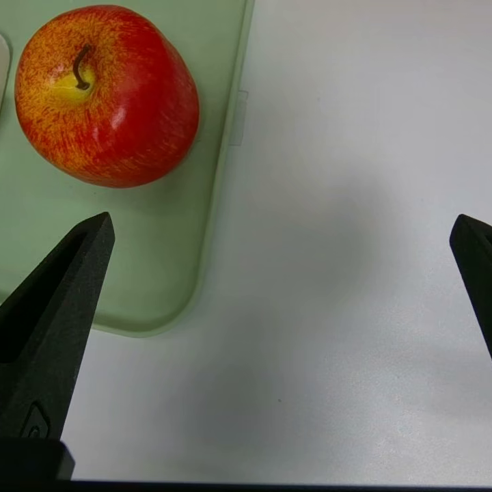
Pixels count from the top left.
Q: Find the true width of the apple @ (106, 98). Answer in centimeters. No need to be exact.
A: 7 cm wide.
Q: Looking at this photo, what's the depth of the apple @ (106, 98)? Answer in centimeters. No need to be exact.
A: Its depth is about 18 cm.
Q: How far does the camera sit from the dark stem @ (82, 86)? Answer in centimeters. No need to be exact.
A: Looks like 19 cm.
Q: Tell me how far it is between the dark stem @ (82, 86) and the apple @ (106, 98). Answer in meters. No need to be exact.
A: Somewhere around 0.02 m.
